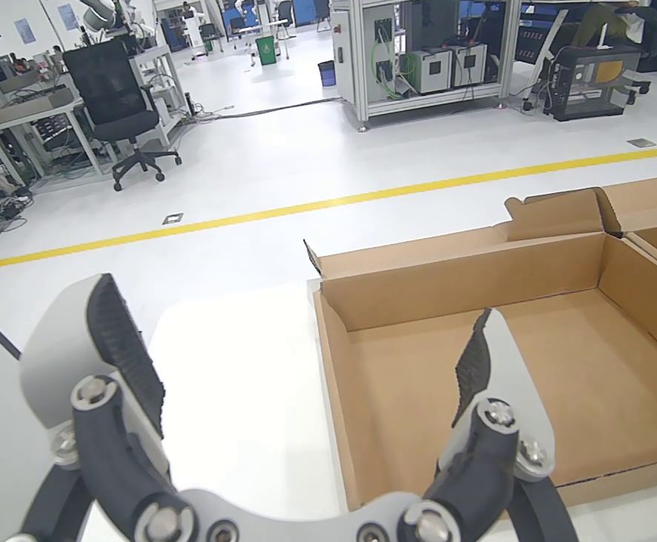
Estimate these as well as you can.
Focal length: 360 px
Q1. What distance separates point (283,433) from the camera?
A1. 31.9 cm

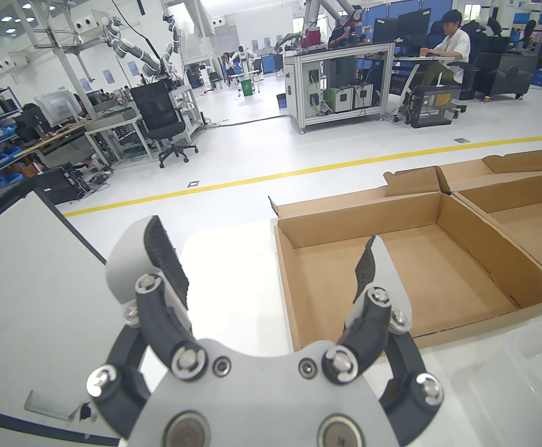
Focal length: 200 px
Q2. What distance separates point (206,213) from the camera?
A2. 181.3 cm

